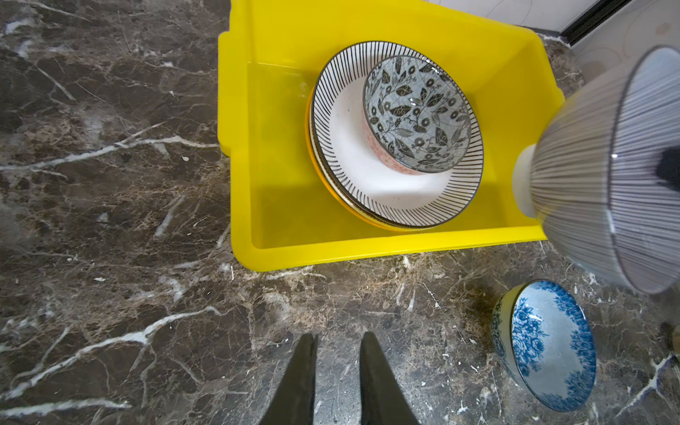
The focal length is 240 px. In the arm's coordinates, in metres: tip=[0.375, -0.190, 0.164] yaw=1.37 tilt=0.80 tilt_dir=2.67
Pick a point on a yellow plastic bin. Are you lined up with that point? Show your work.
Yellow plastic bin: pixel (291, 225)
Going straight down, the gripper lands at: (292, 315)
Offset right in the image ≈ -0.007 m
Offset up in the image ≈ 0.083 m
Image right, in the arm's axes = (cos(yaw), sin(yaw)) = (cos(1.37), sin(1.37)) = (0.199, 0.980)
Image up, in the arm's axes = (-sin(yaw), cos(yaw)) = (-0.980, 0.199)
Move = offset right × image right + offset up × image up = -0.007 × (0.199, 0.980) + 0.083 × (-0.980, 0.199) = (-0.083, 0.010) m
Target = tip + move = (0.375, -0.190) + (-0.083, 0.010) = (0.292, -0.180) m
Distance to move = √((-0.083)² + 0.010²) = 0.084 m
Lined up (within 0.02 m)? 0.084 ≥ 0.02, so no
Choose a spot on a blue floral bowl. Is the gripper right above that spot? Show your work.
Blue floral bowl: pixel (542, 335)
Going straight down, the gripper lands at: (292, 315)
Offset right in the image ≈ 0.305 m
Offset up in the image ≈ -0.029 m
Image right, in the arm's axes = (cos(yaw), sin(yaw)) = (cos(1.37), sin(1.37)) = (0.199, 0.980)
Image up, in the arm's axes = (-sin(yaw), cos(yaw)) = (-0.980, 0.199)
Move = offset right × image right + offset up × image up = 0.305 × (0.199, 0.980) + (-0.029) × (-0.980, 0.199) = (0.089, 0.293) m
Target = tip + move = (0.375, -0.190) + (0.089, 0.293) = (0.464, 0.103) m
Distance to move = √(0.089² + 0.293²) = 0.306 m
Lined up (within 0.02 m)? 0.306 ≥ 0.02, so no
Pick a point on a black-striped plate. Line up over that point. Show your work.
Black-striped plate: pixel (402, 201)
Going straight down, the gripper lands at: (292, 315)
Offset right in the image ≈ 0.107 m
Offset up in the image ≈ 0.107 m
Image right, in the arm's axes = (cos(yaw), sin(yaw)) = (cos(1.37), sin(1.37)) = (0.199, 0.980)
Image up, in the arm's axes = (-sin(yaw), cos(yaw)) = (-0.980, 0.199)
Move = offset right × image right + offset up × image up = 0.107 × (0.199, 0.980) + 0.107 × (-0.980, 0.199) = (-0.084, 0.126) m
Target = tip + move = (0.375, -0.190) + (-0.084, 0.126) = (0.291, -0.064) m
Distance to move = √((-0.084)² + 0.126²) = 0.151 m
Lined up already (within 0.02 m)? 0.151 ≥ 0.02, so no
